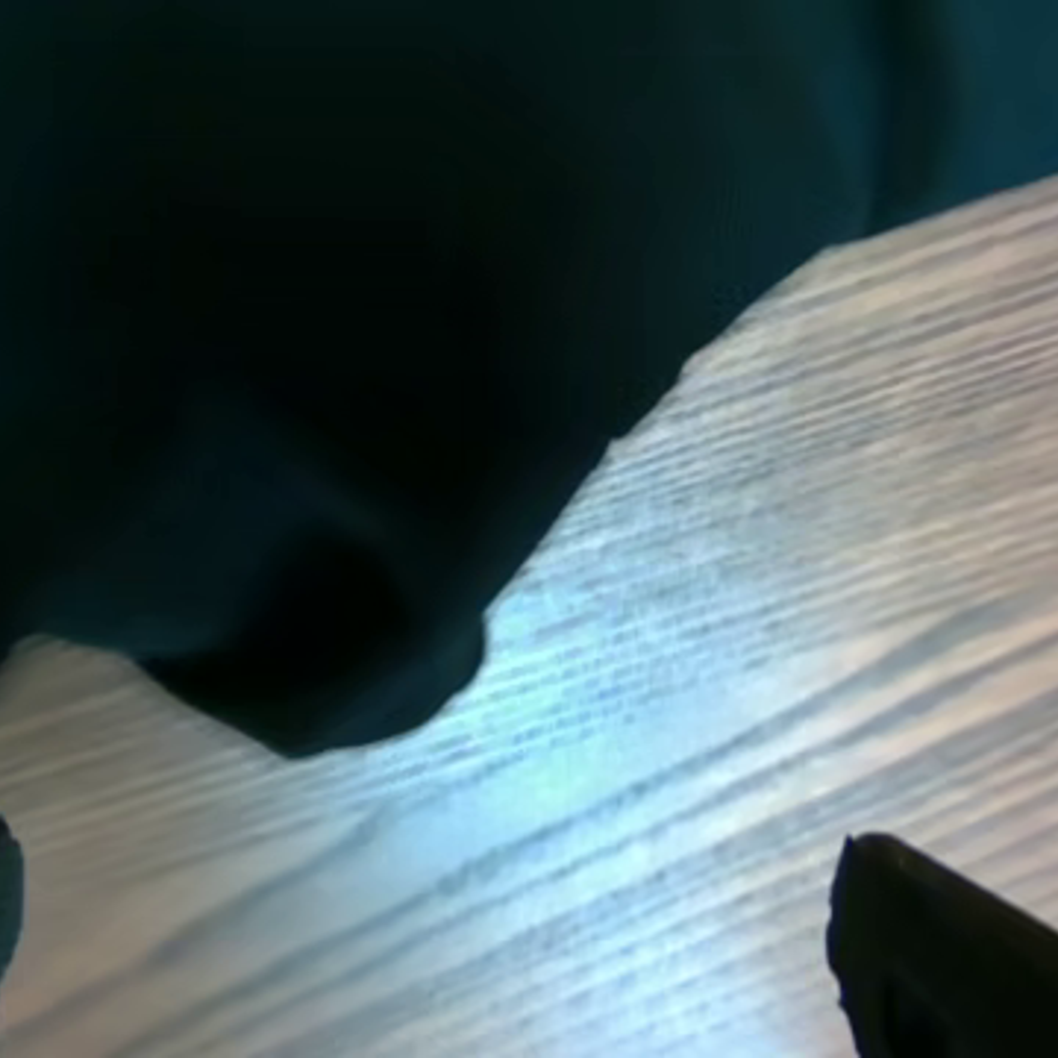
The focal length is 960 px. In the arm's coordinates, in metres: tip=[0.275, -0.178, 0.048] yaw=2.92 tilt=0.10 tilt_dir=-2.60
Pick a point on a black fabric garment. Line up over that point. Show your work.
Black fabric garment: pixel (119, 324)
Where the gripper would land: (399, 602)
Error right in the picture ≈ -0.039 m
Error up in the picture ≈ 0.044 m
Picture right, in the arm's axes = (cos(yaw), sin(yaw)) = (cos(2.92), sin(2.92)) = (-0.976, 0.220)
Picture up, in the arm's axes = (-sin(yaw), cos(yaw)) = (-0.220, -0.976)
Move = error right * picture right + error up * picture up = -0.039 * (-0.976, 0.220) + 0.044 * (-0.220, -0.976) = (0.028, -0.052) m
Goal = tip + move = (0.275, -0.178) + (0.028, -0.052) = (0.303, -0.230) m
Distance to move = sqrt(0.028^2 + (-0.052)^2) = 0.059 m
Lined up already (within 0.02 m)? 0.059 >= 0.02, so no
